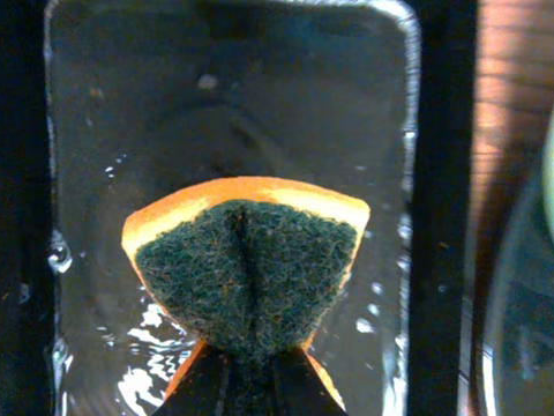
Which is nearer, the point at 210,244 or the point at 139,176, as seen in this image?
the point at 210,244

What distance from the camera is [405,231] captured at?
0.195 meters

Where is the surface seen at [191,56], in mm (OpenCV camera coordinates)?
(-40, -70, 170)

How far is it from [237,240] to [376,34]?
149 millimetres

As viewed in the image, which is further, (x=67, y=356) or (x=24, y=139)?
(x=67, y=356)

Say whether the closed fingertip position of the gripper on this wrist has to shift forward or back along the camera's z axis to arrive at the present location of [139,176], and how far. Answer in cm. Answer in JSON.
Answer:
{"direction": "forward", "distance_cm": 7.4}

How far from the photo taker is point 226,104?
0.573 ft

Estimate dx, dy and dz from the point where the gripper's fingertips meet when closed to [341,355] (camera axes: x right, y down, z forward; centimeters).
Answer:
(4.0, 4.1, 9.8)

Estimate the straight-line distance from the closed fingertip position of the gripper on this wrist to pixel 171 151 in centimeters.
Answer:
10.6

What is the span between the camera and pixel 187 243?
0.081 meters

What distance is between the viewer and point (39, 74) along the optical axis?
15.3 cm

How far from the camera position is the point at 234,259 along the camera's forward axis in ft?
0.263

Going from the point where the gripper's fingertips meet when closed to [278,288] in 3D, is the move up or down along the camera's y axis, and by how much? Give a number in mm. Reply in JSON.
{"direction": "up", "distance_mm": 17}

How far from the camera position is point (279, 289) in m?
0.079

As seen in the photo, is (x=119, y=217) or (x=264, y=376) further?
(x=119, y=217)

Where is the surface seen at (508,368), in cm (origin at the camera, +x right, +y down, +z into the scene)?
(12.4, 8.6, 20.9)

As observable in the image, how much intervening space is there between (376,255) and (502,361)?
0.092 m

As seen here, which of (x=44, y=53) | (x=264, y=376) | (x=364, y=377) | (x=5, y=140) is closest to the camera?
(x=264, y=376)

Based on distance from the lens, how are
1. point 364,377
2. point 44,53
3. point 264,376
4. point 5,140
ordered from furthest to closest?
1. point 364,377
2. point 44,53
3. point 5,140
4. point 264,376

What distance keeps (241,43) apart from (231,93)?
0.023 metres

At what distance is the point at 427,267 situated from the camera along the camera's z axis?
18.7 centimetres

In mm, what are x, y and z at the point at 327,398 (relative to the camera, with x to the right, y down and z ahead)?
(8, 30, 60)

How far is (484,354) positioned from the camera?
191mm

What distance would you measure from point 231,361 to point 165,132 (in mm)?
124

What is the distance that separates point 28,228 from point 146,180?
0.171 feet

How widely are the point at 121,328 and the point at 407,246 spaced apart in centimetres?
14.7

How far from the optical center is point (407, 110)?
0.191 meters
